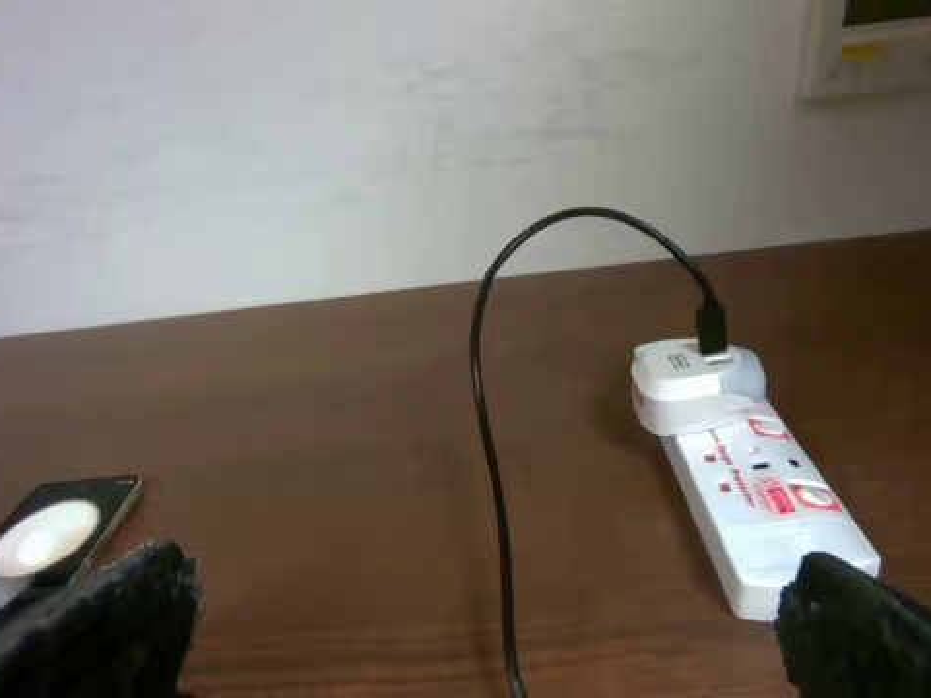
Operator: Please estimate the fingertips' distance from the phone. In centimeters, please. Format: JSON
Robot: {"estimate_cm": 36.1}
